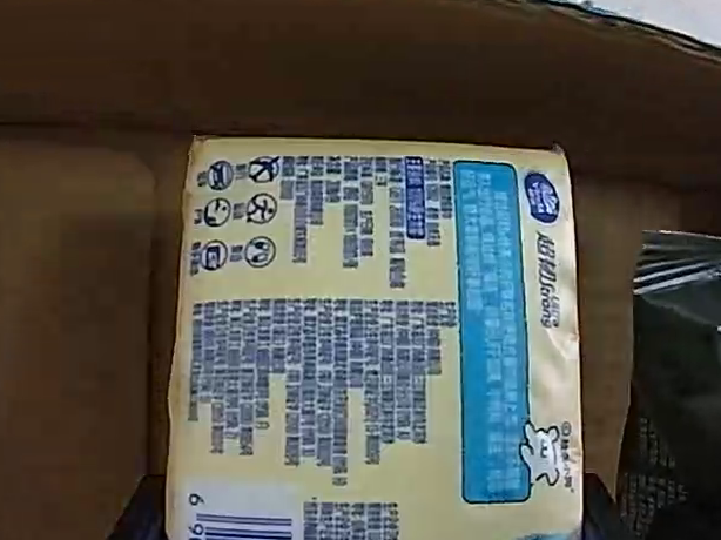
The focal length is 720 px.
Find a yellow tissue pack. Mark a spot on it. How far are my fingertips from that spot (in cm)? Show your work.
Where the fingertips would meet: at (368, 481), depth ~ 13.1 cm
Yellow tissue pack: at (376, 375), depth ~ 10.0 cm
Forward = object depth - fingertip depth = 10.0 - 13.1 = -3.1 cm
Right of the fingertips ~ 0.1 cm
Down from the fingertips ~ -2.3 cm
Straight-line distance = sqrt(forward**2 + right**2 + down**2) = sqrt((-3.1)**2 + 0.1**2 + (-2.3)**2) = 3.9 cm
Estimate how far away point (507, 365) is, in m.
0.102
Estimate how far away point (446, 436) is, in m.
0.099
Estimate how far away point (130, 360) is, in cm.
19.1
